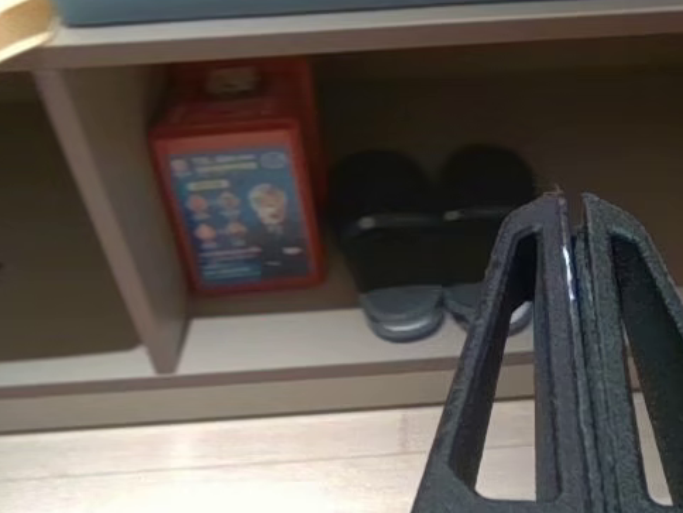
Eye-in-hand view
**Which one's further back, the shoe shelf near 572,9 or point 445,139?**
Point 445,139.

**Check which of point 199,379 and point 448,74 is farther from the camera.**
Point 448,74.

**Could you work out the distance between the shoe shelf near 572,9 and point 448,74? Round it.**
57 cm.

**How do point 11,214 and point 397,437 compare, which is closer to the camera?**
Point 397,437.

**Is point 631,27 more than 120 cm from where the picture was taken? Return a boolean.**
False

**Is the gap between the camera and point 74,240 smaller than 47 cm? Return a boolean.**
False

